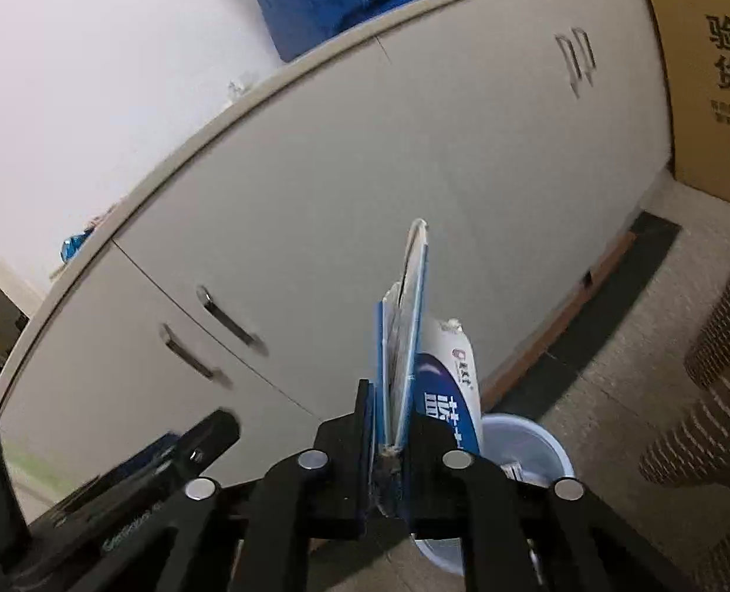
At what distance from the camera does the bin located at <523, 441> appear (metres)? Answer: 0.506 metres
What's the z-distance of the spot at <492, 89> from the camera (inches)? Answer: 17.7 inches
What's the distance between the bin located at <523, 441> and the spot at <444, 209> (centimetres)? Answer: 38.4 centimetres
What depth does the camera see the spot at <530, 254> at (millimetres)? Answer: 634 millimetres
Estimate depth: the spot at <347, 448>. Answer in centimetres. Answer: 8.5 centimetres
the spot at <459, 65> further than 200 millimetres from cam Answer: yes
